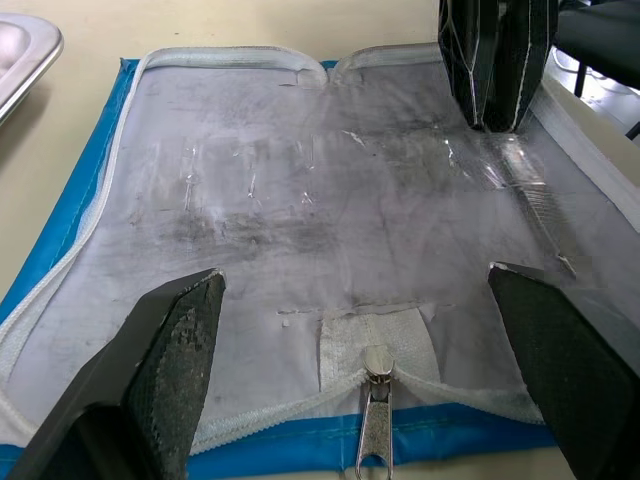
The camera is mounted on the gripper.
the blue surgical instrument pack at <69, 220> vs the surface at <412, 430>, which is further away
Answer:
blue surgical instrument pack at <69, 220>
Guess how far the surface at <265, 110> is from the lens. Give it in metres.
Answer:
0.159
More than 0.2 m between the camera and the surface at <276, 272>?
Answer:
nope
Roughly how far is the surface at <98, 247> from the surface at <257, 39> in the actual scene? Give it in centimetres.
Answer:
14.3
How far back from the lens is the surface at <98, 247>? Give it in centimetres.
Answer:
11.3
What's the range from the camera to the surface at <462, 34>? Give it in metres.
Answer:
0.136
